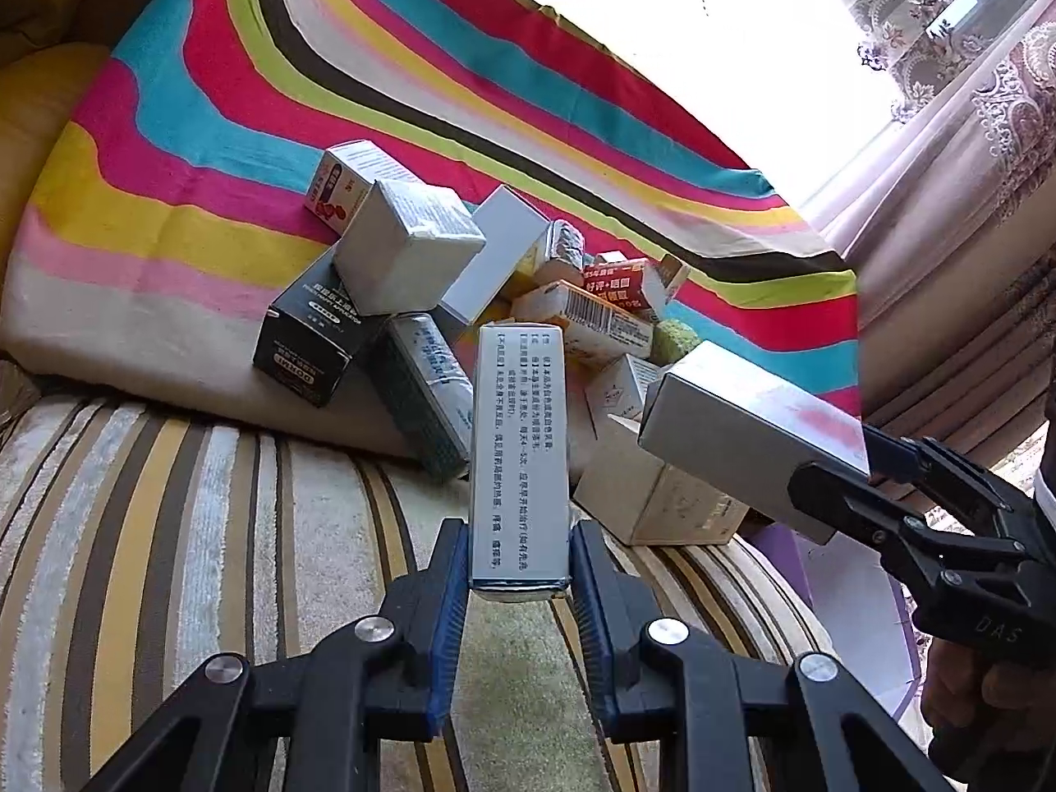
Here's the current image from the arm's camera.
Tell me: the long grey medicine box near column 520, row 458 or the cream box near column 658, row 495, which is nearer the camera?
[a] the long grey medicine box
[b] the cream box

[a] the long grey medicine box

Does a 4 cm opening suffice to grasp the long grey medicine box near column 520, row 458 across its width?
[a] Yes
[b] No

[a] Yes

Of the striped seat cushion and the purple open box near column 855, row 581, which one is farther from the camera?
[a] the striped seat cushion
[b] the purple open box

[b] the purple open box

